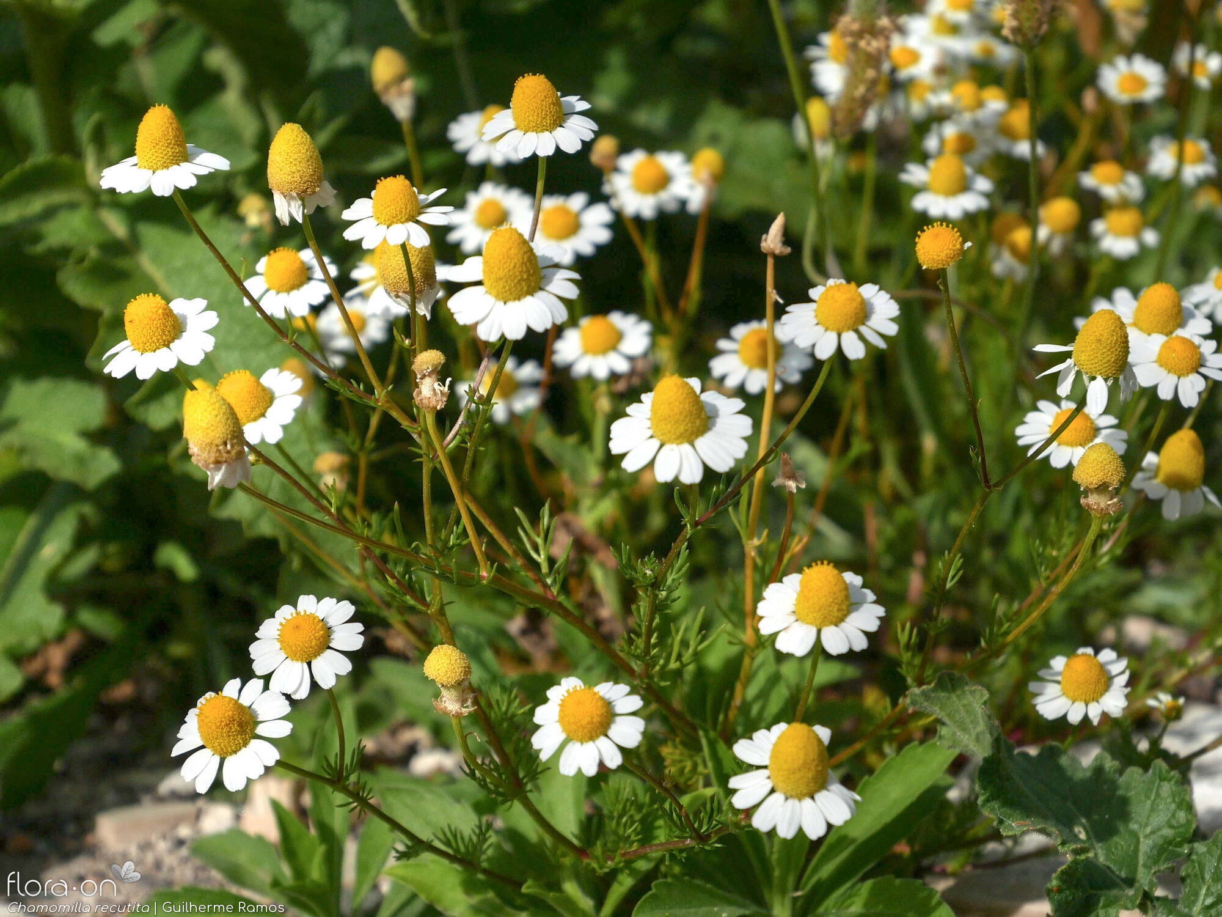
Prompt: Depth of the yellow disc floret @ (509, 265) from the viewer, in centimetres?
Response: roughly 23.6 centimetres

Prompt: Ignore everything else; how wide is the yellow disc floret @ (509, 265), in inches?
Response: roughly 0.3 inches

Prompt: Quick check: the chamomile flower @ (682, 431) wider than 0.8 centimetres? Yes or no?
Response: yes

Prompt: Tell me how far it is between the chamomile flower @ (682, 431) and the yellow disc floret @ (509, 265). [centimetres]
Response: roughly 3.2 centimetres

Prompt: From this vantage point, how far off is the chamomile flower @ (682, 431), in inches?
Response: roughly 9.3 inches

